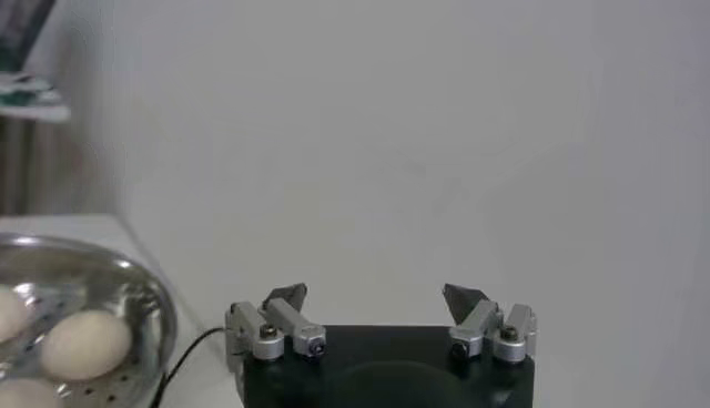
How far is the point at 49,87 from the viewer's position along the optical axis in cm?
85.7

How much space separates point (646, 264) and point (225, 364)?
61.4 centimetres

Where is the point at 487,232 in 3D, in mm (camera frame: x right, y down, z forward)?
(131, 27, 370)

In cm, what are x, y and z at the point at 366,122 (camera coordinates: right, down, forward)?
(0.9, -10.4, 45.4)

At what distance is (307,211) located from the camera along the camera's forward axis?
52.1 centimetres

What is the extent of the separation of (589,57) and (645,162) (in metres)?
0.10

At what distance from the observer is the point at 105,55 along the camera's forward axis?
94.5cm

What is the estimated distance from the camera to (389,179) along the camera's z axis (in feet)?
1.44

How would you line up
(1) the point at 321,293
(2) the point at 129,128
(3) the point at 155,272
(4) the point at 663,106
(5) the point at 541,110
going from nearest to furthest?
(4) the point at 663,106 → (5) the point at 541,110 → (1) the point at 321,293 → (3) the point at 155,272 → (2) the point at 129,128

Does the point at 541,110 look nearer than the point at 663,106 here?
No

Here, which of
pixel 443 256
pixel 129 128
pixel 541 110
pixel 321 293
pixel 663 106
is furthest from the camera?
pixel 129 128

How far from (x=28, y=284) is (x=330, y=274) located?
35.4 cm

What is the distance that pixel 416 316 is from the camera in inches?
16.66

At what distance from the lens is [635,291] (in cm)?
30.1

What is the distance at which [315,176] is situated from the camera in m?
0.51

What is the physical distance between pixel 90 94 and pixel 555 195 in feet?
3.91

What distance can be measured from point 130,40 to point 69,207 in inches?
23.77

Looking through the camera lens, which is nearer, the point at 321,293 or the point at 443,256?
the point at 443,256

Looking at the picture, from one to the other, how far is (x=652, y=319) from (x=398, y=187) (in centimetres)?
26.3

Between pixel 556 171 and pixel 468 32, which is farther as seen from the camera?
pixel 468 32

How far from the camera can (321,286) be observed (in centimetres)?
51.1

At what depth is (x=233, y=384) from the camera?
0.59 metres

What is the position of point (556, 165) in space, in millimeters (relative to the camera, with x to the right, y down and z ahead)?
(180, -36, 330)
